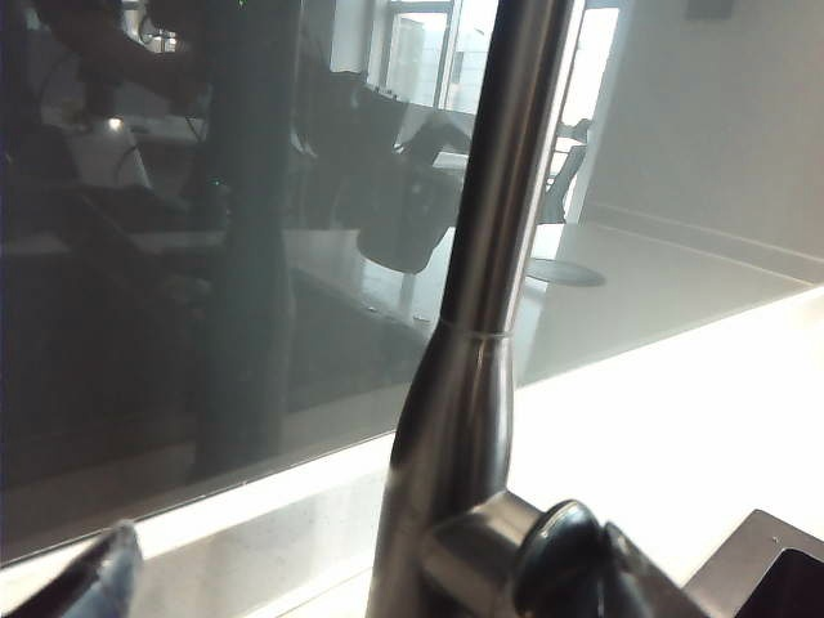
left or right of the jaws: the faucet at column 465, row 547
right
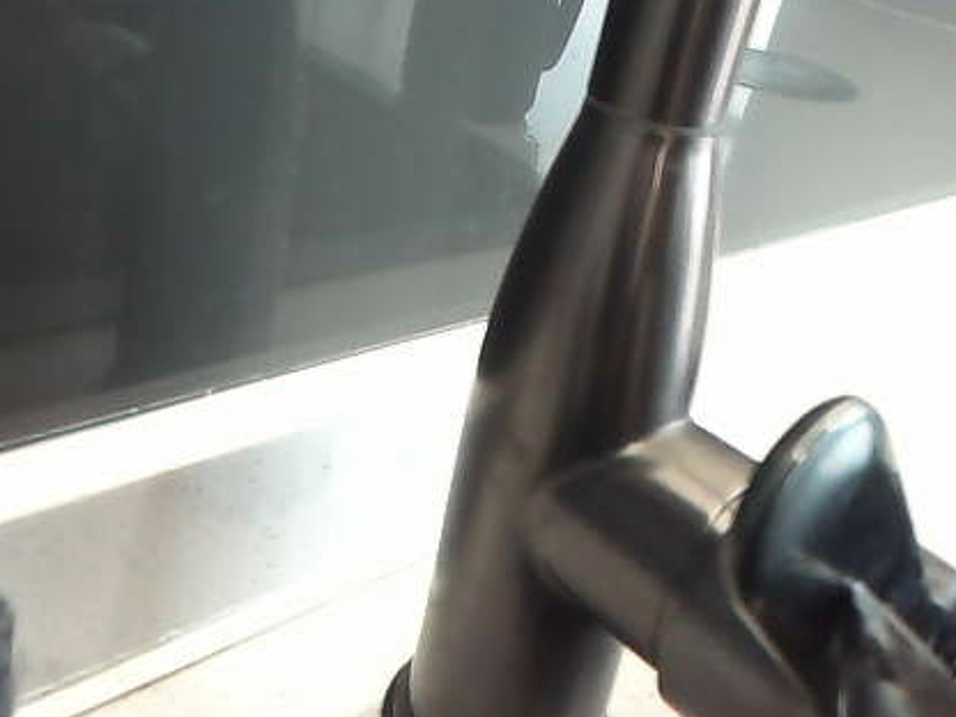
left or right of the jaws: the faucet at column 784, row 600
right
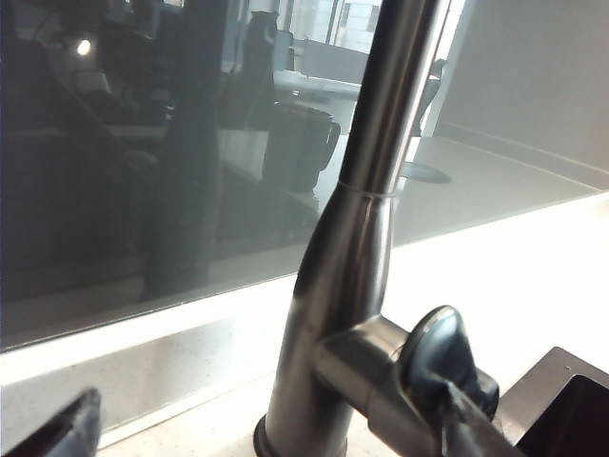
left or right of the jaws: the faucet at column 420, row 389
right
